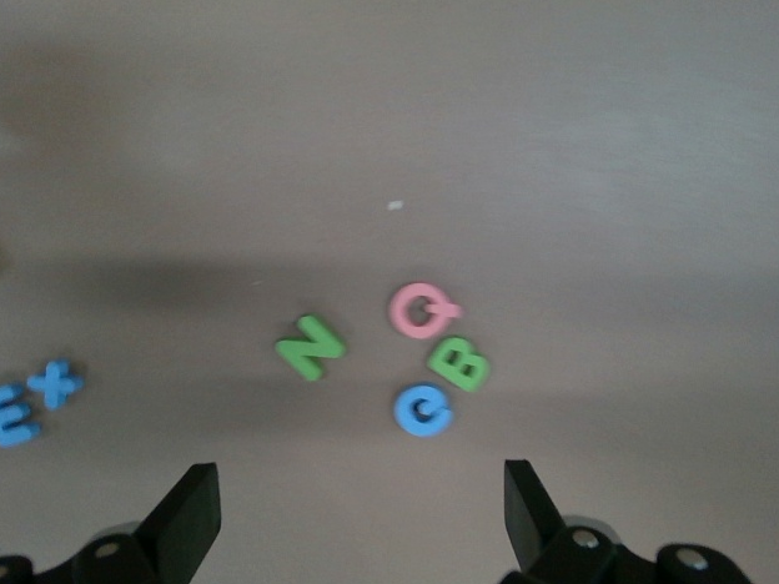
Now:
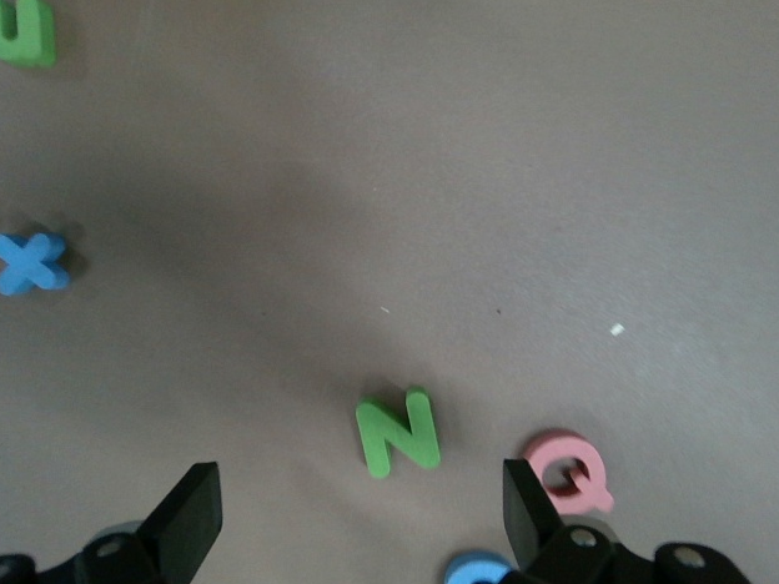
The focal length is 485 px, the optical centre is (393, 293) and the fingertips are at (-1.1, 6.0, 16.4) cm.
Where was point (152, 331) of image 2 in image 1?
[144, 380]
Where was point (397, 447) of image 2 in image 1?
[313, 355]
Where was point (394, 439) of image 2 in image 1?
[308, 352]
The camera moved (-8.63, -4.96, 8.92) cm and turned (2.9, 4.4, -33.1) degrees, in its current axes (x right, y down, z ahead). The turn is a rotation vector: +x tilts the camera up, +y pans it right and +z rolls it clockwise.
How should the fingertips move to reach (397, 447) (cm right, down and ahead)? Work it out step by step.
Same point in image 1: (313, 355)
Lens distortion: small
Without the rotation = (313, 355) rotated by (-2.9, -4.4, 33.1) degrees = (247, 314)
Shift in x = 247 - 397 = -150 px
Pixels from centre = 247 - 393 = -146 px
Depth = (focal length · move right - pixels from centre · move ahead) / shift = (485 · (-8.63) - (-146) · 8.92) / (-150) = (-4185.55 - (-1302.32)) / (-150) = -2883.23 / (-150) = 19.2 cm
Right of the camera = (x - centre x) · depth / focal length = (397 - 393) · 19.2 / 485 = 0.2 cm
Down from the camera = (y - centre y) · depth / focal length = (447 - 293) · 19.2 / 485 = 6.1 cm
From the fingertips = (right, down, depth) - fingertips = (0.2, 6.1, 19.2) - (-1.1, 6.0, 16.4) = (1.3, 0.1, 2.8) cm
Would the fingertips close on that exact spot? no
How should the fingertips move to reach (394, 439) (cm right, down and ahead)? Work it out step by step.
Same point in image 1: (308, 352)
Lens distortion: small
Without the rotation = (308, 352) rotated by (-2.9, -4.4, 33.1) degrees = (245, 309)
Shift in x = 245 - 394 = -149 px
Pixels from centre = 245 - 393 = -148 px
Depth = (focal length · move right - pixels from centre · move ahead) / shift = (485 · (-8.63) - (-148) · 8.92) / (-149) = (-4185.55 - (-1320.16)) / (-149) = -2865.39 / (-149) = 19.2 cm
Right of the camera = (x - centre x) · depth / focal length = (394 - 393) · 19.2 / 485 = 0.0 cm
Down from the camera = (y - centre y) · depth / focal length = (439 - 293) · 19.2 / 485 = 5.8 cm
From the fingertips = (right, down, depth) - fingertips = (0.0, 5.8, 19.2) - (-1.1, 6.0, 16.4) = (1.1, -0.2, 2.8) cm
Would the fingertips close on that exact spot? no
